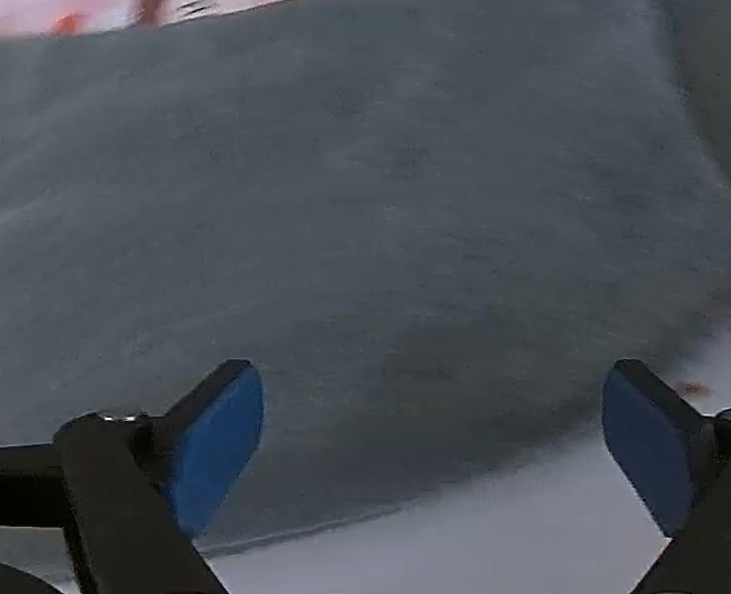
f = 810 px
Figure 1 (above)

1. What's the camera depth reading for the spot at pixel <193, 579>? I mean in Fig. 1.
approx. 2.7 inches
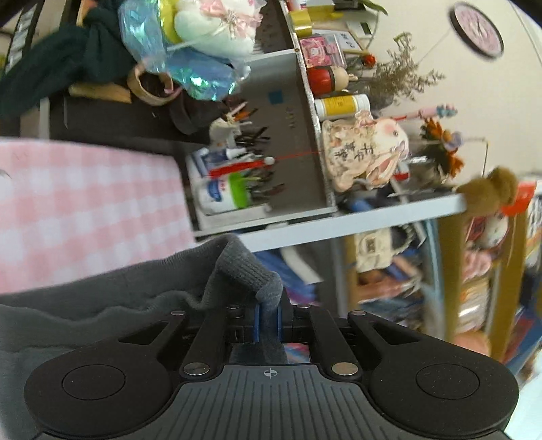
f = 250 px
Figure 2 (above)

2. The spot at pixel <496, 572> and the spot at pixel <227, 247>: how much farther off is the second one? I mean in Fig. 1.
approx. 1.9 inches
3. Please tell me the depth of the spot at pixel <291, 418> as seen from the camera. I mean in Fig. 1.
approx. 8.0 inches
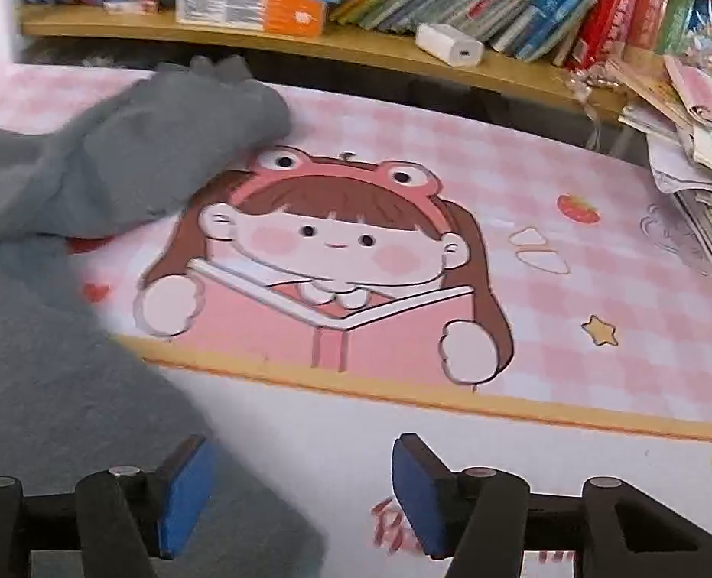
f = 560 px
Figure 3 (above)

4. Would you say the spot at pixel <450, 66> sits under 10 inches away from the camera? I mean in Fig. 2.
no
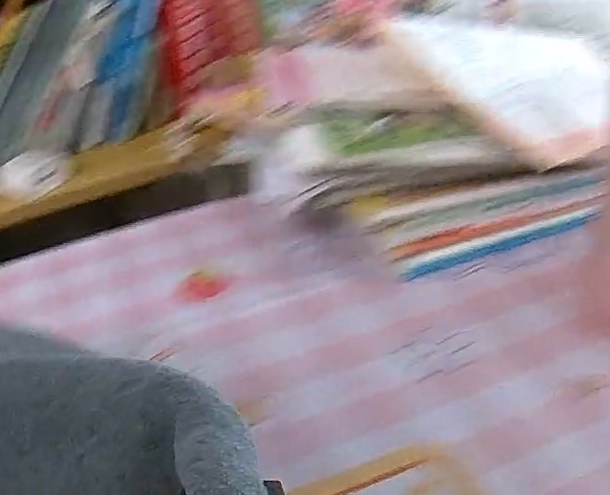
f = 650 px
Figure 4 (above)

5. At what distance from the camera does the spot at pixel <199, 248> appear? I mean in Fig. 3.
approx. 13.0 inches
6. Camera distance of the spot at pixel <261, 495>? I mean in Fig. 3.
approx. 8.4 inches
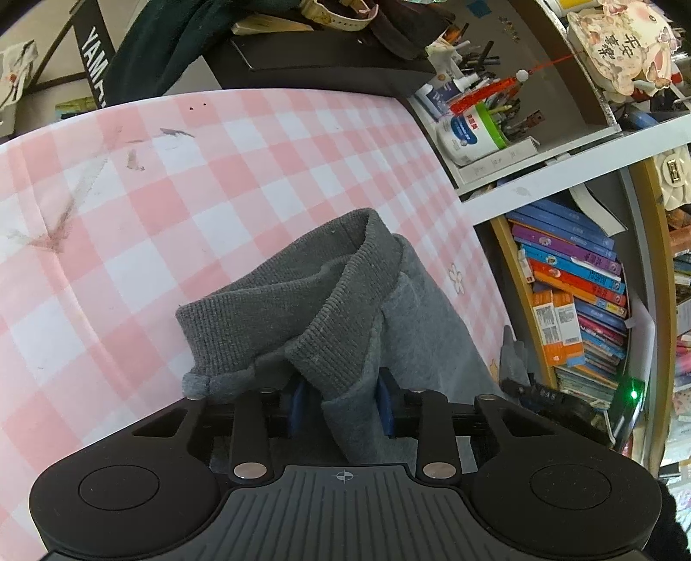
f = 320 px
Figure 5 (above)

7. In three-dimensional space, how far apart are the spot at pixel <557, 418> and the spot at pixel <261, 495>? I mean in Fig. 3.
approx. 6.2 inches
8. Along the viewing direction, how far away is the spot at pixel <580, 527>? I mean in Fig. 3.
approx. 3.2 inches
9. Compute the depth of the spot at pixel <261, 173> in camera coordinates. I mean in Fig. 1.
approx. 9.4 inches
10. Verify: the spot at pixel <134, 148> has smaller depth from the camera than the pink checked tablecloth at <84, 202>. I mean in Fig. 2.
no
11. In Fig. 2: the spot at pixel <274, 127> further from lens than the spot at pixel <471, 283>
yes
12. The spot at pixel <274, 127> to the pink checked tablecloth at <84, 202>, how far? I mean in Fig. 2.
approx. 25.1 inches
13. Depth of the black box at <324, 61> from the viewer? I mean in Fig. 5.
approx. 9.8 inches
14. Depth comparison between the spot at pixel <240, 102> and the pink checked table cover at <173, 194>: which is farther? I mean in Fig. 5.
the spot at pixel <240, 102>
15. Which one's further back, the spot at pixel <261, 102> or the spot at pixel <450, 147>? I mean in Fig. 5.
the spot at pixel <450, 147>
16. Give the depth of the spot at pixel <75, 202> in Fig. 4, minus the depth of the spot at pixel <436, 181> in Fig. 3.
5.5 inches
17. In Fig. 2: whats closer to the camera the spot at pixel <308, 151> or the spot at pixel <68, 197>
the spot at pixel <68, 197>
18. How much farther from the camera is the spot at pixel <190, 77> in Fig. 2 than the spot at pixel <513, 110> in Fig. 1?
2.5 inches
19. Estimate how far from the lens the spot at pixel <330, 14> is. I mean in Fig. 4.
approx. 23.8 inches
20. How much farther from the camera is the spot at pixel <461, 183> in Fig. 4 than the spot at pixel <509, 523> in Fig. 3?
15.6 inches
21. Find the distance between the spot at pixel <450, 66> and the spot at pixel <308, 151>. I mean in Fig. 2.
approx. 24.0 inches
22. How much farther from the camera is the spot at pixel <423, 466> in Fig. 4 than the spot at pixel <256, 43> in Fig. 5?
4.5 inches
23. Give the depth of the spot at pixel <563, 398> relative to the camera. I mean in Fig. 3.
approx. 11.4 inches
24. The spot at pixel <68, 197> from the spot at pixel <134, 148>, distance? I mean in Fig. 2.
approx. 6.2 inches
